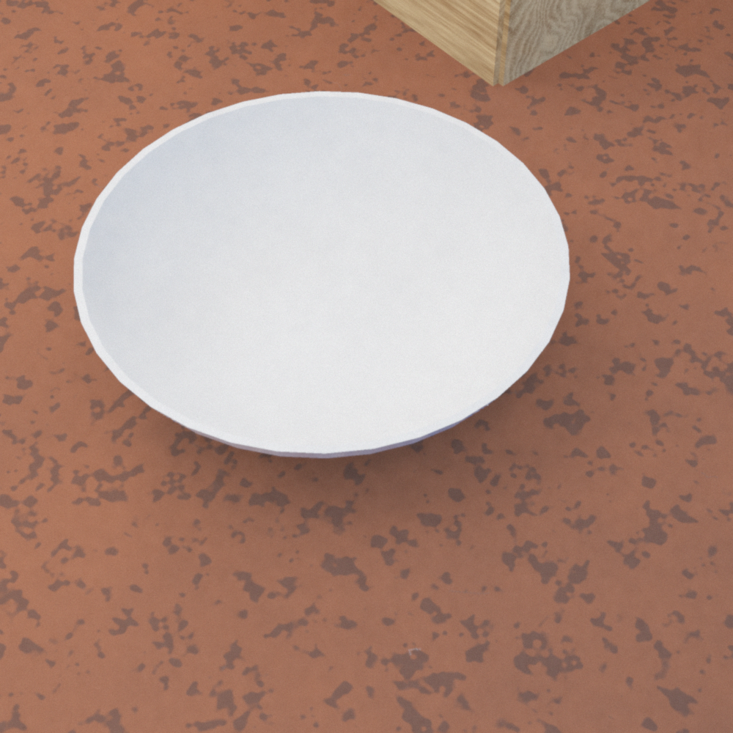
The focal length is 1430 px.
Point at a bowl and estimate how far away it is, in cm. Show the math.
Position in the image: (321, 273)
Edge pixels: (74, 274), (569, 274)
Apparent span = 569 - 74 = 495 px
True span ≈ 18.0 cm
Distance = focal length * true span / apparent span = 1430 * 18.0 / 495 = 52.0 cm
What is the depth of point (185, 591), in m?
0.486
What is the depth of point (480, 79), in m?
0.655
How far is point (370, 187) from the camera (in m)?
0.589
